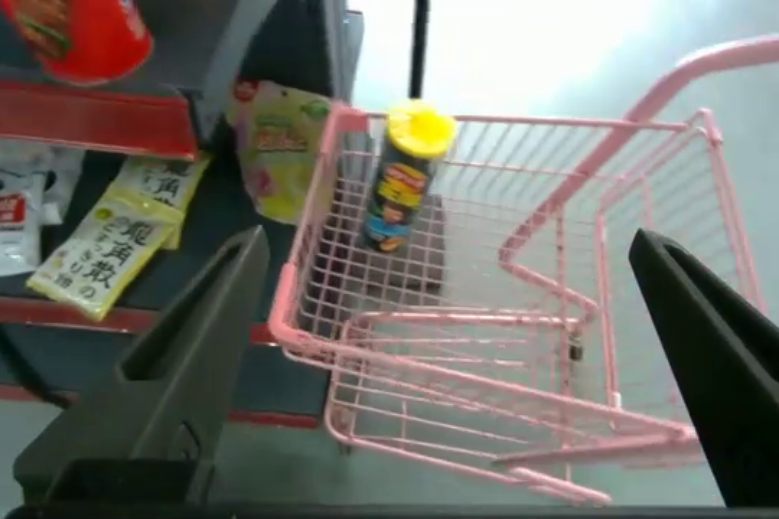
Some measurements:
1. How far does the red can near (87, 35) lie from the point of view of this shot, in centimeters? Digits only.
26.5
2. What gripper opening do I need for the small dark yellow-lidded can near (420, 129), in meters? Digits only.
0.057
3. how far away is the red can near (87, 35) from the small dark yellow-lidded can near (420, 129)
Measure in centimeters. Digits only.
26.9
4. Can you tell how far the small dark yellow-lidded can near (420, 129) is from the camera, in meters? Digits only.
0.455
